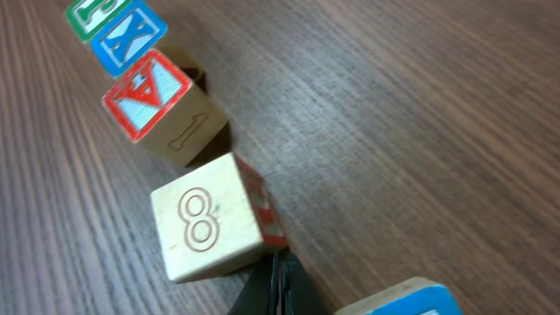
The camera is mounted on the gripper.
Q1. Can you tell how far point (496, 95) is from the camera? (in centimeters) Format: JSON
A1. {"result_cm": 10.5}

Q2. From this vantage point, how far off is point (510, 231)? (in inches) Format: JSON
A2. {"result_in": 3.6}

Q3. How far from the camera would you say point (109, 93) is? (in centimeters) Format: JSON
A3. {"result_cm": 11.5}

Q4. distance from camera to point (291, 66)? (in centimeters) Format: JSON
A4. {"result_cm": 13.2}

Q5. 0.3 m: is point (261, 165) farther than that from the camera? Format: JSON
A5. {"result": false}

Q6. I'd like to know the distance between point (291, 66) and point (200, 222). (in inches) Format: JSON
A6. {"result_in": 3.1}

